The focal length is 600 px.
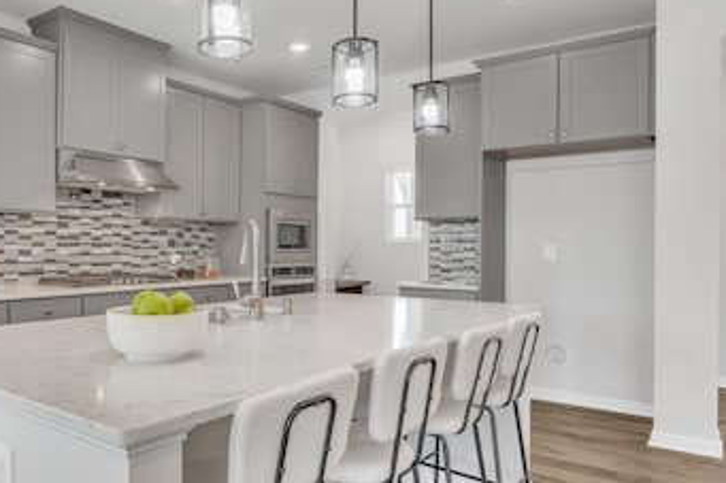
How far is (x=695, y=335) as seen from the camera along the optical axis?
3843 mm

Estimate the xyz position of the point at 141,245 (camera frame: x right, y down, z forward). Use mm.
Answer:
(-1750, 33, 4513)

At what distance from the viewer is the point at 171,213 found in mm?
4430

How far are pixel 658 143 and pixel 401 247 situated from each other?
3347 mm

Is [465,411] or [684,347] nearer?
[465,411]

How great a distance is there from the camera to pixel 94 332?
1.77 m

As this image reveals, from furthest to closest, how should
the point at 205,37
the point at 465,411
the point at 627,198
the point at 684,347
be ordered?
the point at 627,198, the point at 684,347, the point at 465,411, the point at 205,37

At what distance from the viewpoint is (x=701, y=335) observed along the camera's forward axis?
3830 mm

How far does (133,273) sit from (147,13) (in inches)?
73.9

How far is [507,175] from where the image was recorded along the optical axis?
204 inches

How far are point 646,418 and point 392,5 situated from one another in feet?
10.6

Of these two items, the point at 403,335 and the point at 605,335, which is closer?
the point at 403,335

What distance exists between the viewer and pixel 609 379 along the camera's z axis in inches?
188

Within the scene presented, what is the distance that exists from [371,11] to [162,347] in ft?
10.3

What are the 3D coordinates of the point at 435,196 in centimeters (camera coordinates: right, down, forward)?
(52, -35, 500)

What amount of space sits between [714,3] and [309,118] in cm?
298

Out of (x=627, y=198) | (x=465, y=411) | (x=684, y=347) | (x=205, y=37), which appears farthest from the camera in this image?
(x=627, y=198)

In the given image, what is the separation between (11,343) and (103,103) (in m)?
2.67

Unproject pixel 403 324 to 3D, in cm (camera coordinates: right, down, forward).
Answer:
(13, 30, 224)

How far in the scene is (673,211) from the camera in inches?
153

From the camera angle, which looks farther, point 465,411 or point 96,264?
point 96,264

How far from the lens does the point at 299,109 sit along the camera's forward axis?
17.7 feet

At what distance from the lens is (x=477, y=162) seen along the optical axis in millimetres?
4850
